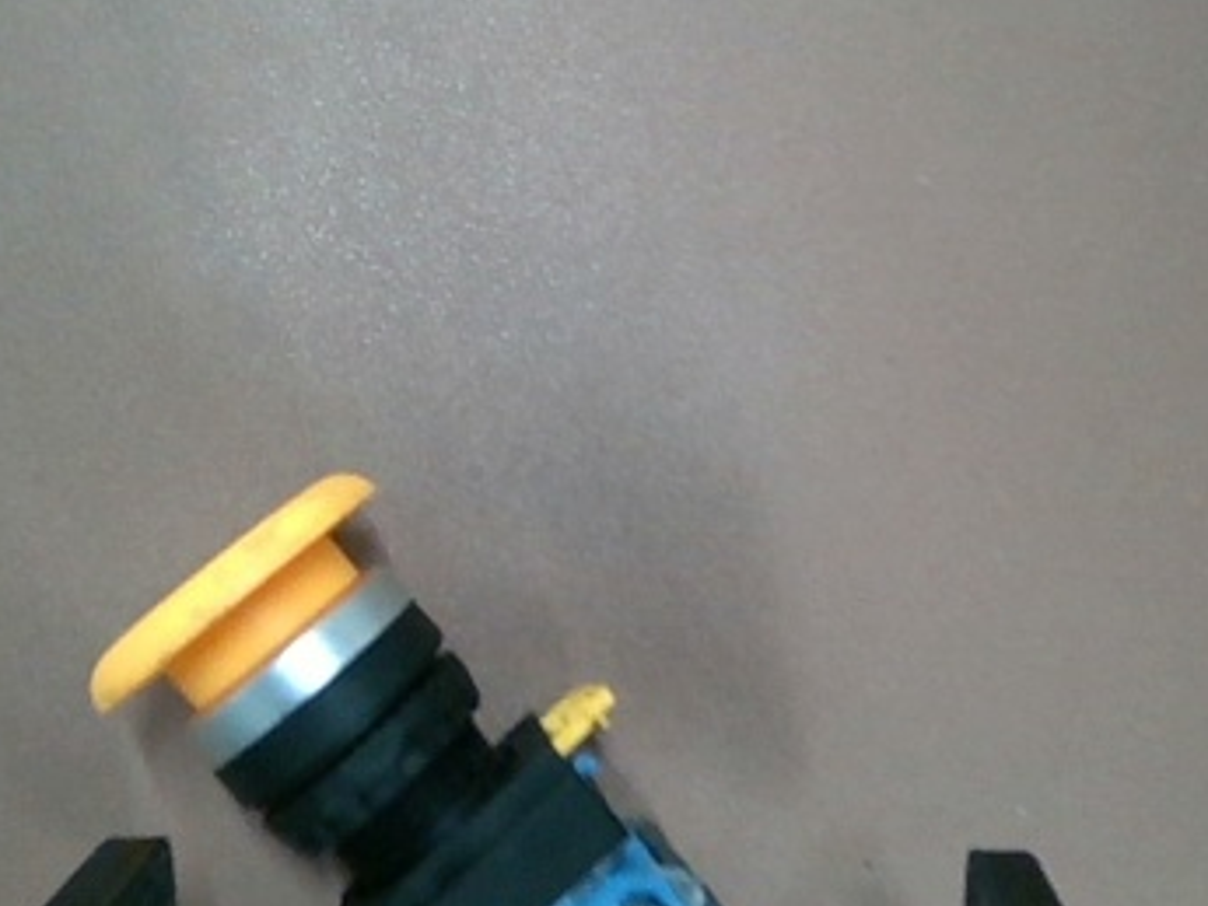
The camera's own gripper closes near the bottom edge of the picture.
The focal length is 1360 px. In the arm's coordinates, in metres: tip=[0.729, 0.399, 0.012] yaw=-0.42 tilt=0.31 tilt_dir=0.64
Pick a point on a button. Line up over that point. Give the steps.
Button: pixel (400, 816)
Spot straight below the gripper: (581, 879)
Gap right in the picture ≈ -0.021 m
Gap up in the picture ≈ 0.010 m
Picture right, in the arm's axes = (cos(yaw), sin(yaw)) = (cos(-0.42), sin(-0.42)) = (0.913, -0.408)
Picture up, in the arm's axes = (-sin(yaw), cos(yaw)) = (0.408, 0.913)
Move = gap right × picture right + gap up × picture up = -0.021 × (0.913, -0.408) + 0.010 × (0.408, 0.913) = (-0.015, 0.018) m
New position = tip + move = (0.729, 0.399) + (-0.015, 0.018) = (0.714, 0.417) m
Length of the move = √((-0.015)² + 0.018²) = 0.023 m
Lined up before the move (within 0.02 m)? 0.023 ≥ 0.02, so no
